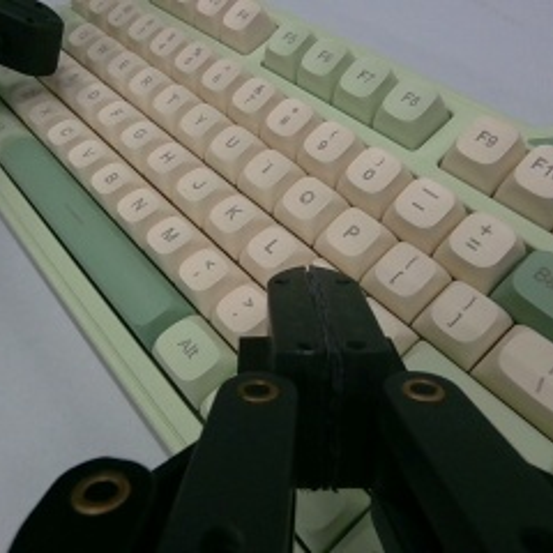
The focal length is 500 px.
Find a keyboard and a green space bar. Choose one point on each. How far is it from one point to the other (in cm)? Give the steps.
Keyboard: at (226, 153), depth ≈ 17.1 cm
Green space bar: at (141, 293), depth ≈ 15.1 cm
Difference in the image plane ≈ 5.3 cm
Depth difference = 17.1 - 15.1 = 2.0 cm
Distance = √(difference in the image plane² + depth difference²) = √(5.3² + 2.0²) = 5.7 cm
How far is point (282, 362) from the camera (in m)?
0.07
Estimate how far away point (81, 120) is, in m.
0.21
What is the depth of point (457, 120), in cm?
16.0
